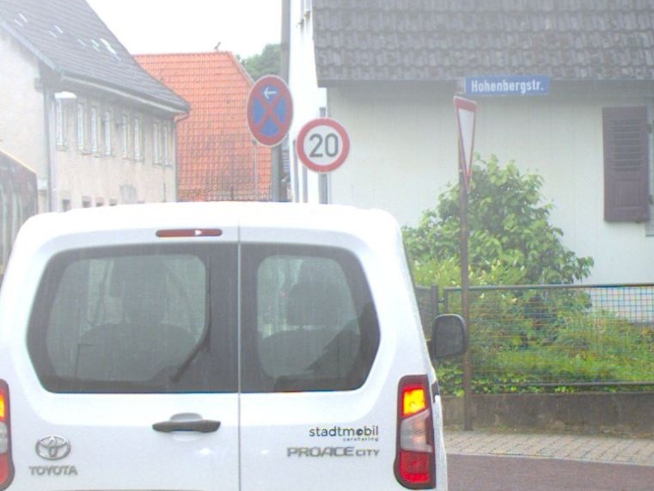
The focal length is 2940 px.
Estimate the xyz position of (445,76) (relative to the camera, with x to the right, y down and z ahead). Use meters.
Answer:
(1.30, -1.82, 32.18)

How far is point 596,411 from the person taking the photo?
22934 mm

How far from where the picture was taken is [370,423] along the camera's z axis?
10.5 metres

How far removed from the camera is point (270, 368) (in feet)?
34.4

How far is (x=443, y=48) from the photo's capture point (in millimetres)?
32497

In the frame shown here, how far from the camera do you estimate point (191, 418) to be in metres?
10.5

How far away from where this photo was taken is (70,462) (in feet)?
34.5

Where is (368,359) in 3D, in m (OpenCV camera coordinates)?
(0.15, 0.41, 10.54)

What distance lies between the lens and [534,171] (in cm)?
3163

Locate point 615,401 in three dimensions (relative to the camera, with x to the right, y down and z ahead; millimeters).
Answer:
(2247, 1205, 22914)

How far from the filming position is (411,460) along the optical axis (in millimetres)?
10518

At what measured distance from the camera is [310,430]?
10.5 m
